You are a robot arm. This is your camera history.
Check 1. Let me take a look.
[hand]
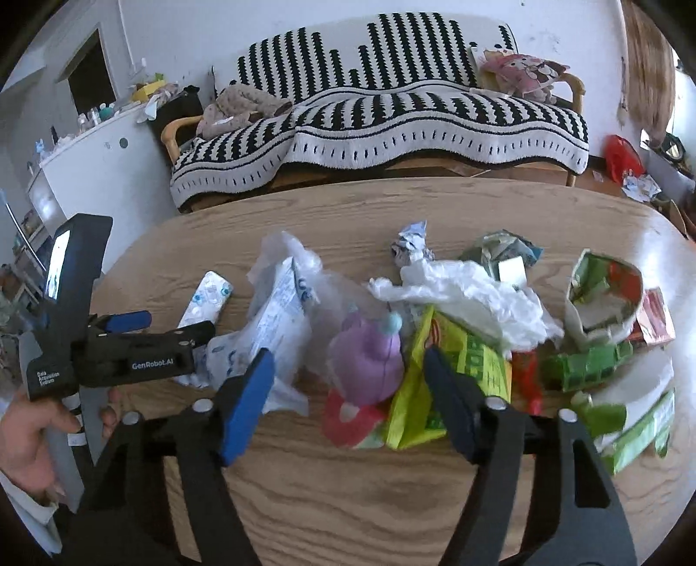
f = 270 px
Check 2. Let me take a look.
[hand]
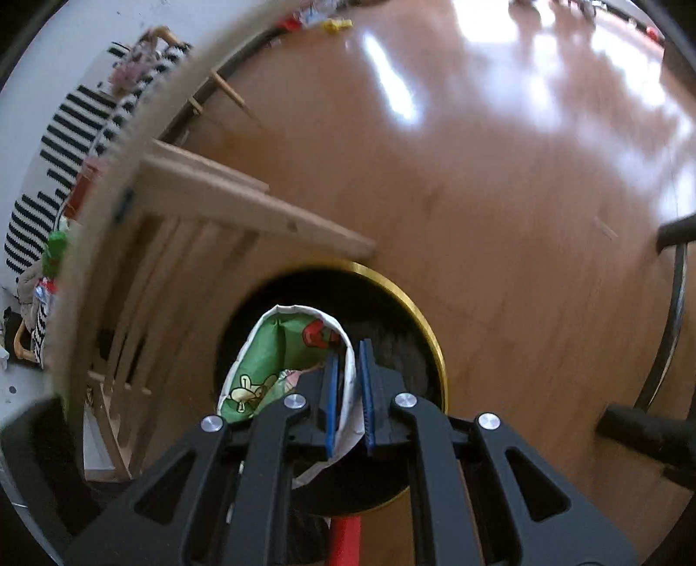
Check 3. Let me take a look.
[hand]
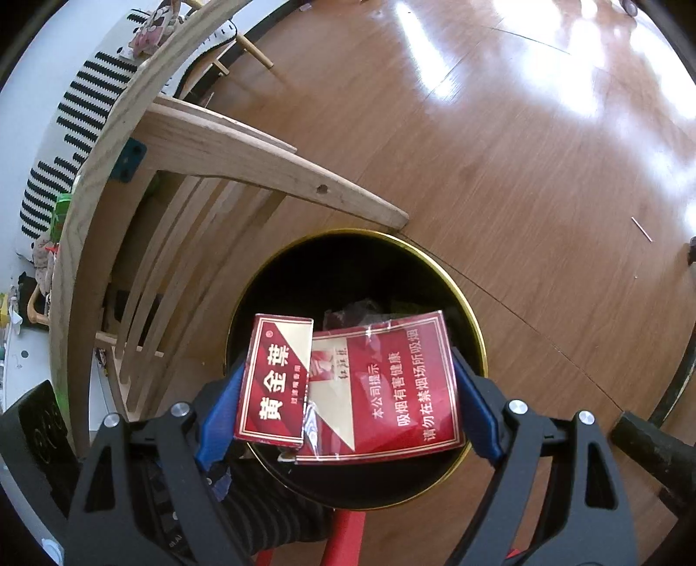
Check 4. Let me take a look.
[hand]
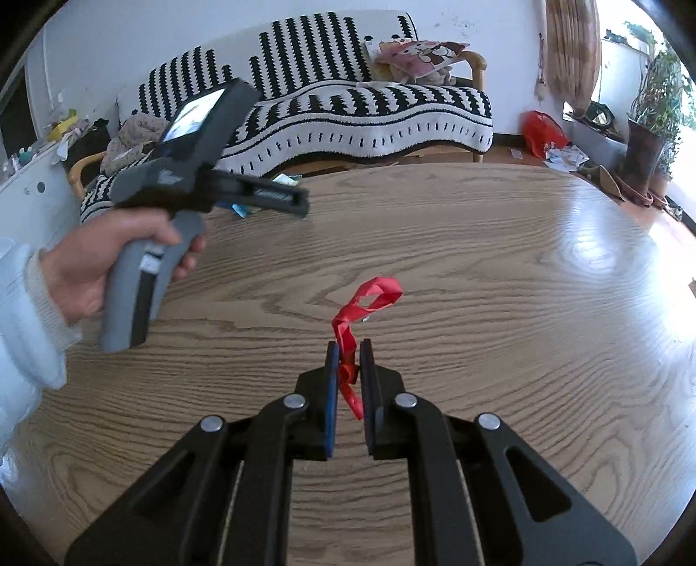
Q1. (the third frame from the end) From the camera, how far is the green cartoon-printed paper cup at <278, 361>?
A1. 13.2 centimetres.

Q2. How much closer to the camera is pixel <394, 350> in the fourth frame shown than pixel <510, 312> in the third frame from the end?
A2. 23.6 centimetres.

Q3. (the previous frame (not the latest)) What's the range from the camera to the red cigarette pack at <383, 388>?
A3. 9.6 centimetres.

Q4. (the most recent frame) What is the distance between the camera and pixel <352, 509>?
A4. 9.3 centimetres.

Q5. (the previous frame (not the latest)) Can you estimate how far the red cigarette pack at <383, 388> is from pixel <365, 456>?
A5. 2.7 centimetres.

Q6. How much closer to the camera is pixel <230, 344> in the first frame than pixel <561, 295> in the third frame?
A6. 20.1 centimetres.

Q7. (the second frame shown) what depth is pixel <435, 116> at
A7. 53.7 centimetres.

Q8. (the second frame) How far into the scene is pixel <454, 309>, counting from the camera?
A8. 42.1 centimetres.

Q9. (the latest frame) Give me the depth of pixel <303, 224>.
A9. 25.1 centimetres.

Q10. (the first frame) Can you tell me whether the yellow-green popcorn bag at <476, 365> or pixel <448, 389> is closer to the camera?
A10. Pixel <448, 389>.

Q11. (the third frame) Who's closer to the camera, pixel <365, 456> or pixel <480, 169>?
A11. Pixel <365, 456>.

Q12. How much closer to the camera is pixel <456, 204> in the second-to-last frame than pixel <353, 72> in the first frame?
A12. 48.6 centimetres.

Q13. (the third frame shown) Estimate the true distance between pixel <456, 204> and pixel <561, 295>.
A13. 25.5 centimetres.

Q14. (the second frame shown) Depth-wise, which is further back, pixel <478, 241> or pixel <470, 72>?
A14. Pixel <470, 72>.

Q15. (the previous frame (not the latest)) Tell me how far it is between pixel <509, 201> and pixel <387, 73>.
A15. 51.6 centimetres.

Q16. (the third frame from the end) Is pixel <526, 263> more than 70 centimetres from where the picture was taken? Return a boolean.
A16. False

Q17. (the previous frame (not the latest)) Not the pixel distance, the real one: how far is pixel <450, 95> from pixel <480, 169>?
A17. 24.9 centimetres.

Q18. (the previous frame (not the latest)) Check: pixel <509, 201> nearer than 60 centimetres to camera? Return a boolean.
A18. True

